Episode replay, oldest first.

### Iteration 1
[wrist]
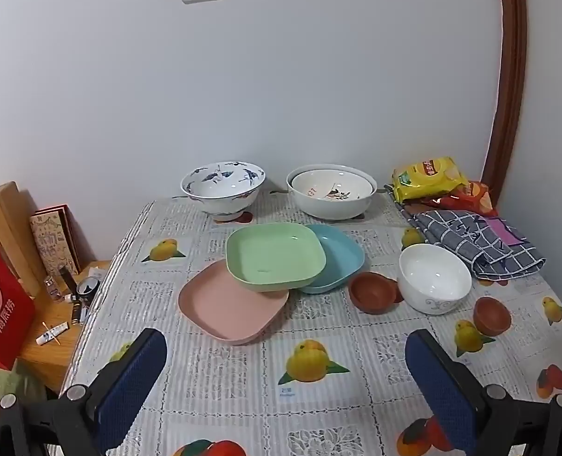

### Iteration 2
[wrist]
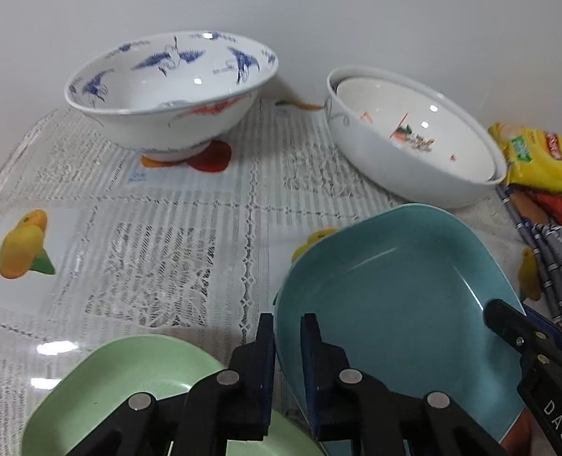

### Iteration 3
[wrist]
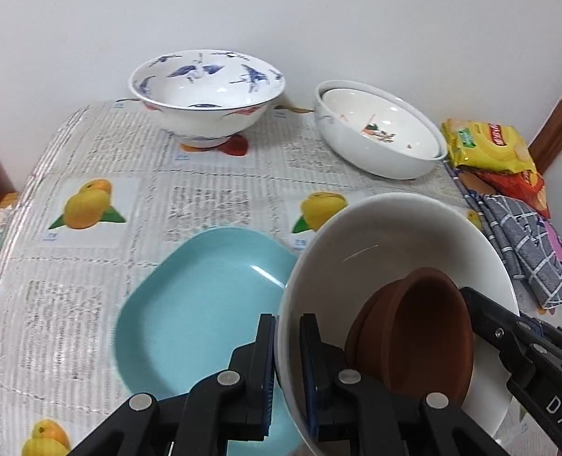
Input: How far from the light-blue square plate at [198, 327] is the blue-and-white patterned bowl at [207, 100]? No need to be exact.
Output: Estimated: 305 mm.
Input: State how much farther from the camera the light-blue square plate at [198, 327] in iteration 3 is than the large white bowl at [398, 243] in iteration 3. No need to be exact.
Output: Around 52 mm, I think.
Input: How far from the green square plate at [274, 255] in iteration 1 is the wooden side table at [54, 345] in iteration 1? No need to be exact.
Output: Around 596 mm.
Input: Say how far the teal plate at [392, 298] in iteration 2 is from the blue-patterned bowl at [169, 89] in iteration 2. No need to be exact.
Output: Around 285 mm.
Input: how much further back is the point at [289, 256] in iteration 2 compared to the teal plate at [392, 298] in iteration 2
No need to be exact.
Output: Something like 43 mm.
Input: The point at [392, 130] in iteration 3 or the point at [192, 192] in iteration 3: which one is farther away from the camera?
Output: That would be the point at [392, 130] in iteration 3.
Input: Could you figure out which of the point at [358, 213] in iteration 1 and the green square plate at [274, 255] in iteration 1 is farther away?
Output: The point at [358, 213] in iteration 1 is the more distant one.
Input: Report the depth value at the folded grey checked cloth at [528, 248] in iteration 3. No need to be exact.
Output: Depth: 279 mm.
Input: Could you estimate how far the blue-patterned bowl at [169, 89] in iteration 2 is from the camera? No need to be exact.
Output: It's roughly 264 mm from the lens.
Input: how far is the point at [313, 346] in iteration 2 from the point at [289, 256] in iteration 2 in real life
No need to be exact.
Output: That's roughly 102 mm.
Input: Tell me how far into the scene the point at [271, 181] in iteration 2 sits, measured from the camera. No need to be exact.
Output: Looks like 235 mm.
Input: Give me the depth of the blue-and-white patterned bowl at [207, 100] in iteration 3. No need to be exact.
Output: Maybe 359 mm.
